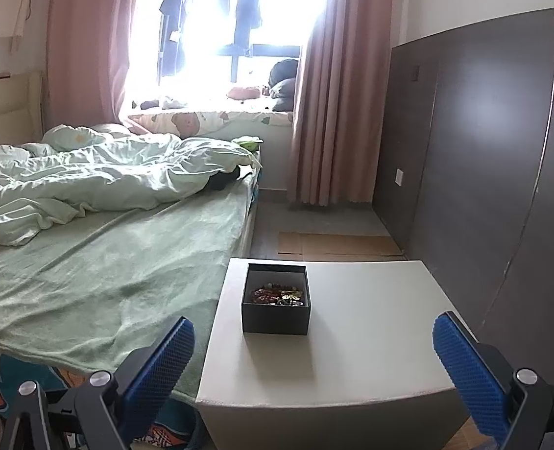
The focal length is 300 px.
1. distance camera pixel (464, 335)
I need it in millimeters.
about 82 millimeters
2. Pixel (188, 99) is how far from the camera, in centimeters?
about 230.7 centimeters
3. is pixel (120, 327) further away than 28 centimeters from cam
yes
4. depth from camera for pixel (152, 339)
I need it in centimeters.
about 42.6 centimeters
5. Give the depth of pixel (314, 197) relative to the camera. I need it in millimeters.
about 2030 millimeters
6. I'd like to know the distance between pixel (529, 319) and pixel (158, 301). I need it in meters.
about 0.921 meters
